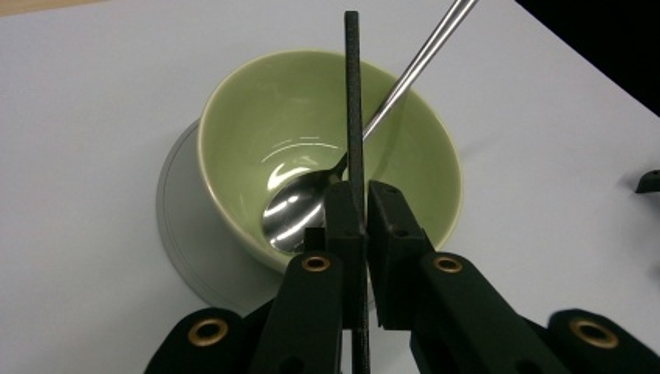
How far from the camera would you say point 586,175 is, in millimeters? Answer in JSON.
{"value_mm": 296}
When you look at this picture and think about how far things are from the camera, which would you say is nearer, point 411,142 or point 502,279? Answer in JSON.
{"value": "point 411,142"}
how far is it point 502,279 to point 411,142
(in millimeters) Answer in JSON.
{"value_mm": 113}
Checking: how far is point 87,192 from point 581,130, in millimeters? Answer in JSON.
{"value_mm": 406}
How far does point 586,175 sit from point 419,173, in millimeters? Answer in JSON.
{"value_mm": 207}
